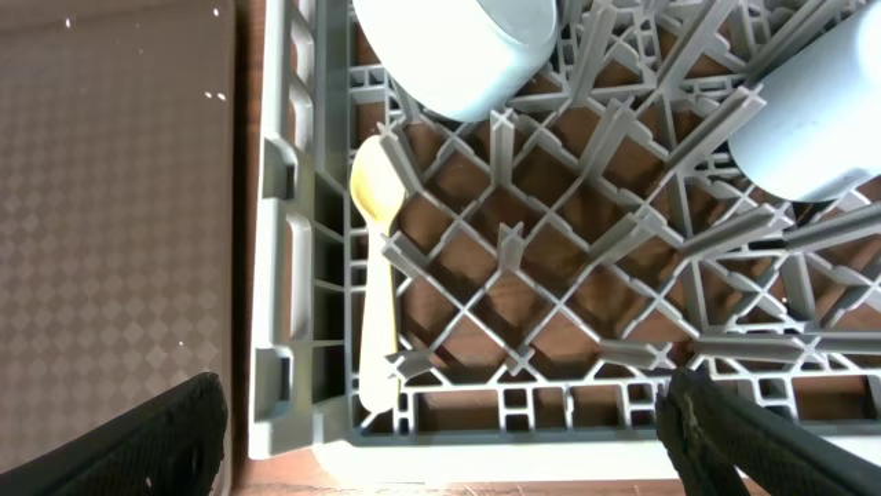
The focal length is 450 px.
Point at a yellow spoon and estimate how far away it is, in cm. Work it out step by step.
Position in the image: (377, 186)
Endpoints: (377, 137), (377, 412)
Span in the image = 412 − 137 = 275 px
Actual span ≈ 16.0 cm
Distance = focal length × actual span ÷ span in the image = 450 × 16.0 ÷ 275 = 26.2 cm
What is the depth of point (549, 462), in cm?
22.9
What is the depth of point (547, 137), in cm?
26.8
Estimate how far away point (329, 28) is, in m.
0.278
